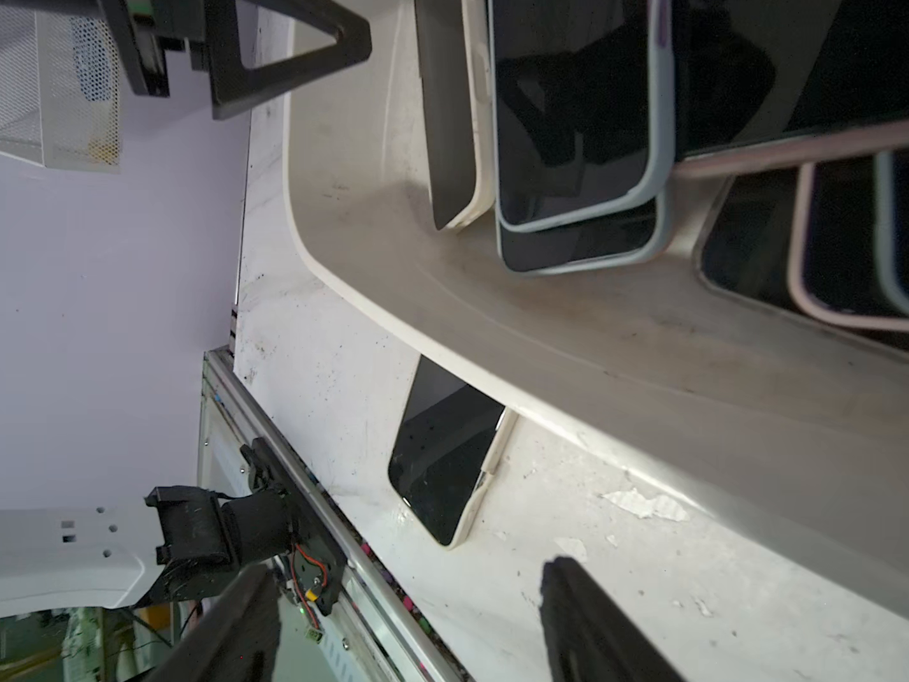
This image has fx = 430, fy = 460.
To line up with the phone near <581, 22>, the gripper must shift right.
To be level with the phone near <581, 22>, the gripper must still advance 11.9 centimeters.
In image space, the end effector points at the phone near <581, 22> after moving up.
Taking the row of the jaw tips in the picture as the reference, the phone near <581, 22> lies above it.
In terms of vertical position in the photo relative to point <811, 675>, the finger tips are further up.
